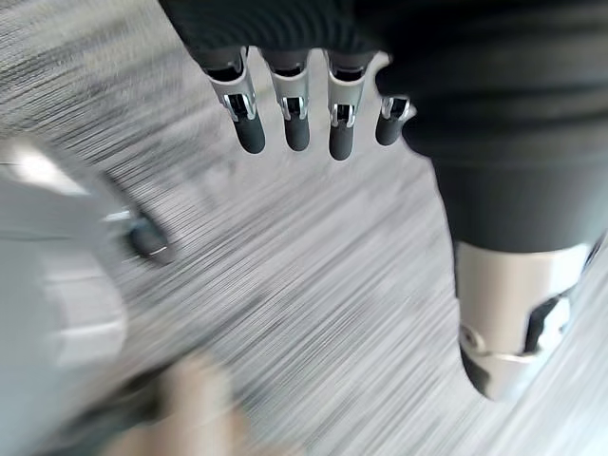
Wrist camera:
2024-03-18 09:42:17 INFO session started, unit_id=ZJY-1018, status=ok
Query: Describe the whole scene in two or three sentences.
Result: A dark robotic hand with metallic finger joints reaches in from the top and right over a grey, streaky surface. A pale, rounded object is on the left, and a blurry tan and dark shape is near the bottom left. Much of the picture is smeared by motion blur.
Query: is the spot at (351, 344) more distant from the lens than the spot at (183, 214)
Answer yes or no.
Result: Yes.
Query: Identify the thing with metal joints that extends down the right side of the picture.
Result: It is the thumb of a robotic hand, with a dark upper part and a metallic section near the tip.
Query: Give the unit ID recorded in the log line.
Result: The unit ID is ZJY-1018.
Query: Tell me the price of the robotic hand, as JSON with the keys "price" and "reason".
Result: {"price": null, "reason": "The photo doesn't show what the hand costs."}
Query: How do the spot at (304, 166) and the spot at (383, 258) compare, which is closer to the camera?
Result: The spot at (304, 166).
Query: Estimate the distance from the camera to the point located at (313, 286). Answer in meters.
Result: 0.685 m.
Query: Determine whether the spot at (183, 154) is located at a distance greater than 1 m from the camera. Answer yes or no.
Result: No.
